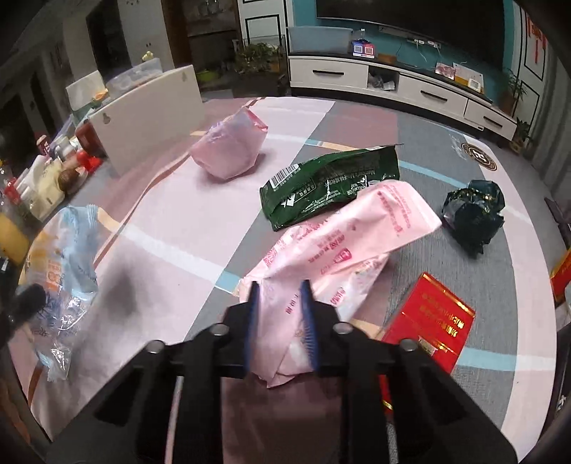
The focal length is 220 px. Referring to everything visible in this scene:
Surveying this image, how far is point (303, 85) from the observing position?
146.1cm

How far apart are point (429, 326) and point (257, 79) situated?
1792mm

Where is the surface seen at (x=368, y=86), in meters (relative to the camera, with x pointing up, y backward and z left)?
(1.109, -1.315, -0.653)

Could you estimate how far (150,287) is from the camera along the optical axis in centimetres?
15.9

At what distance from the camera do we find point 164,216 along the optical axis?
0.683 ft

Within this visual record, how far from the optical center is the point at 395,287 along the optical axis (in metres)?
0.145

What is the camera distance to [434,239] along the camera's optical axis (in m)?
0.167

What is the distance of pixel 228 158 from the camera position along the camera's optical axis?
0.211 m

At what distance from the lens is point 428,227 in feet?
0.356

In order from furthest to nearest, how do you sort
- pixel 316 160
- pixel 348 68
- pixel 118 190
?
pixel 348 68
pixel 118 190
pixel 316 160

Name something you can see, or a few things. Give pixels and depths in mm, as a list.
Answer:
- red box (431, 325): 103 mm
- green pouch (331, 178): 184 mm
- long pink plastic bag (342, 239): 115 mm

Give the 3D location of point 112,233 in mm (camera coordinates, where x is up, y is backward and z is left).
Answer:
(-1, -201, 200)

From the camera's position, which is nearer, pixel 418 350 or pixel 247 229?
pixel 418 350

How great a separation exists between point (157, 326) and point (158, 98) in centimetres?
31.0

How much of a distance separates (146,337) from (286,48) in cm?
203.1

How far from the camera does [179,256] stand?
6.97 inches

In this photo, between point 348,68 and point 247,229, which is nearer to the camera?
point 247,229

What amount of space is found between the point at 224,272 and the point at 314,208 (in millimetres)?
91
